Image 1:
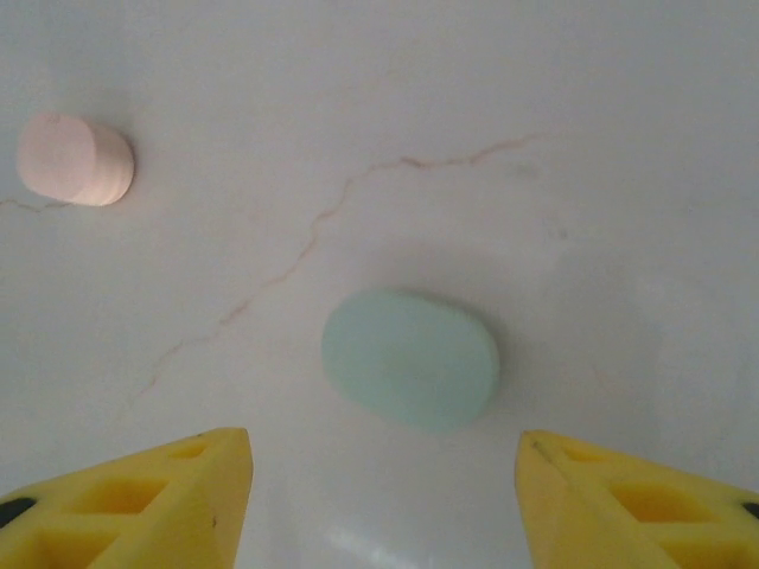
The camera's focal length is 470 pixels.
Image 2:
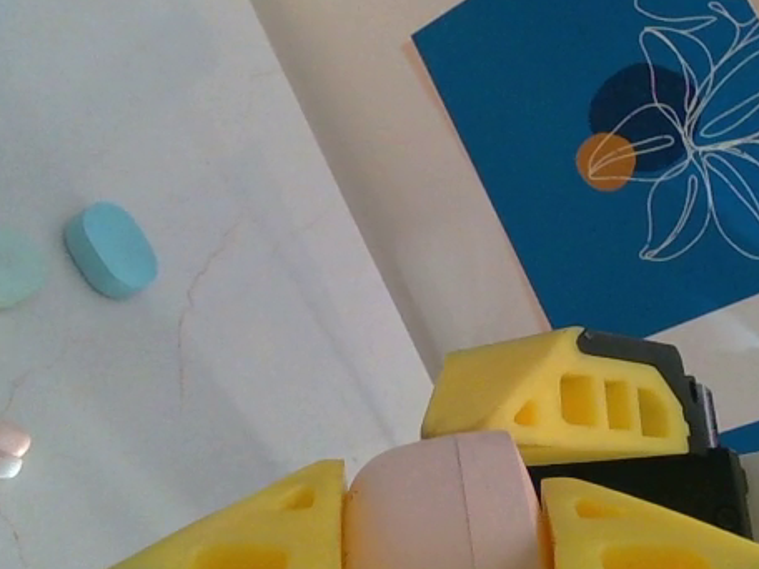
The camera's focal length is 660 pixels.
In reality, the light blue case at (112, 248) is 4.6 cm wide.
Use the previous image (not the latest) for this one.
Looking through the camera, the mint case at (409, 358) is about 14.8 cm away.
